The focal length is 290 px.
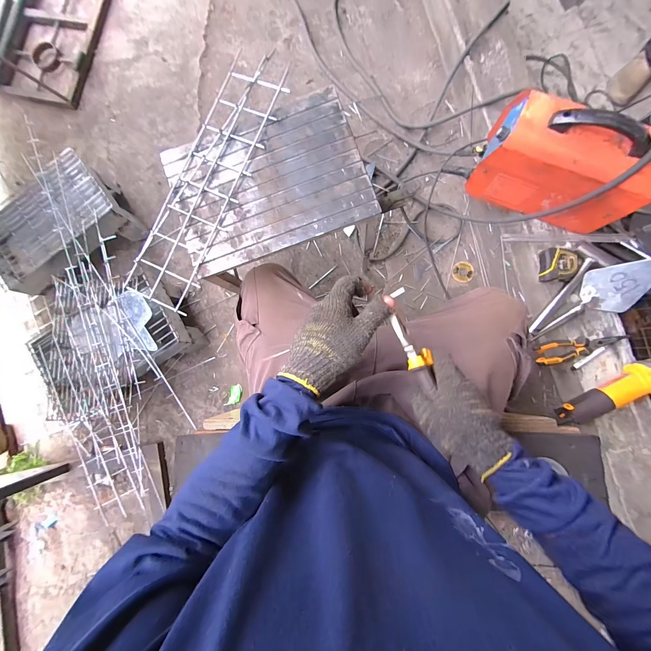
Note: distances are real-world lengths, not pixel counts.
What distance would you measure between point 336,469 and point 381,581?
0.127 m

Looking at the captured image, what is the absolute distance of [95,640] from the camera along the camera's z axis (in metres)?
0.182

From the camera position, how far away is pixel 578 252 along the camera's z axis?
724mm

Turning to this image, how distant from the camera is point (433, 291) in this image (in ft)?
2.844

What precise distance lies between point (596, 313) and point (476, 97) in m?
0.664

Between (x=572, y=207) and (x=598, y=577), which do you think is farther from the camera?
(x=572, y=207)

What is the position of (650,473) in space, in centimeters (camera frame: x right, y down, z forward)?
(78.3, 35.7, 69.8)

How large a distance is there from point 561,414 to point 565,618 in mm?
653

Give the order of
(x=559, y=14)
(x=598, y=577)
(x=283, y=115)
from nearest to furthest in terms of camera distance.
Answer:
(x=598, y=577) < (x=283, y=115) < (x=559, y=14)

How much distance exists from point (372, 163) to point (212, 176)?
21.58 inches

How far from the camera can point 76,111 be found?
1.039m

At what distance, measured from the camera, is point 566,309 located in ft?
2.425

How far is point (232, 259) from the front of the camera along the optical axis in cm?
52.0

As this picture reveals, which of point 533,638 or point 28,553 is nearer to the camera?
point 533,638

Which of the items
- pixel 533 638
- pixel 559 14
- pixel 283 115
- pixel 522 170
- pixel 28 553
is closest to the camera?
pixel 533 638

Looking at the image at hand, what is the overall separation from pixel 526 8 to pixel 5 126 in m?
2.071

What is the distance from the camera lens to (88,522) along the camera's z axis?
88.0 cm

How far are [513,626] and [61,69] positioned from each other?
5.792 ft

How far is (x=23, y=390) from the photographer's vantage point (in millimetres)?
924

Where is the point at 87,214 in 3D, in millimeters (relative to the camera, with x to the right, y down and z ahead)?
(-659, -307, 801)

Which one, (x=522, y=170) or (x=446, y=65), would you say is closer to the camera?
(x=522, y=170)

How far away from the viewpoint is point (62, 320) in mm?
767

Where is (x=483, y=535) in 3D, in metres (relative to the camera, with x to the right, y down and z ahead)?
(0.157, 0.208, 0.286)
